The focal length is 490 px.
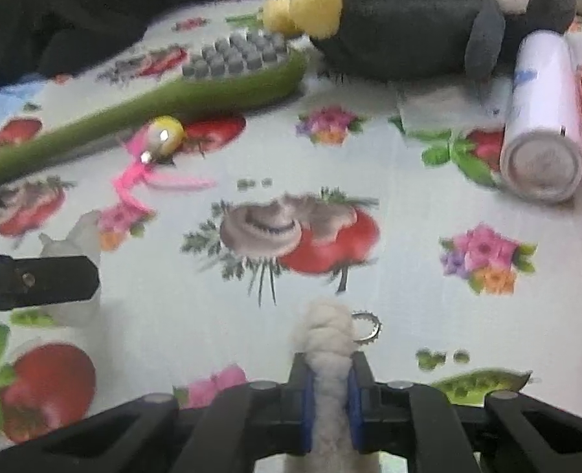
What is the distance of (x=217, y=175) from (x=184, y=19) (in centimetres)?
43.2

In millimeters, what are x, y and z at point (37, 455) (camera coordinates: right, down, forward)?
(-44, 36, 67)

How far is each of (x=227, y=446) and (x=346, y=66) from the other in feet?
1.343

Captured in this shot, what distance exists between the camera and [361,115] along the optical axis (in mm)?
404

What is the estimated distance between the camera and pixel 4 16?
1.870 ft

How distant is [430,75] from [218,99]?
0.630 ft

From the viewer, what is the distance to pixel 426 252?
0.924ft

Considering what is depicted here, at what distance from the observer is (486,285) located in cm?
25.6

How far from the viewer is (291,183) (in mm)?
348

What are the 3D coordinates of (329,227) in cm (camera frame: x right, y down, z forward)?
(2.5, -0.6, 30.8)

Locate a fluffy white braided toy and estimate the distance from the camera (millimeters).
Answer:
[329, 341], 151 millimeters

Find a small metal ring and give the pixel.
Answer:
(368, 329)

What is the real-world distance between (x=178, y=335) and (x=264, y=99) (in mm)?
241

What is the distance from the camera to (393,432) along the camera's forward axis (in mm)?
97

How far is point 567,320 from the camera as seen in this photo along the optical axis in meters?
0.229

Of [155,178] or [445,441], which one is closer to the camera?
[445,441]

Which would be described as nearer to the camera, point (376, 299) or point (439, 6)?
point (376, 299)

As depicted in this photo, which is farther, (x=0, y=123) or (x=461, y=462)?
(x=0, y=123)

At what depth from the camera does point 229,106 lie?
42.2cm
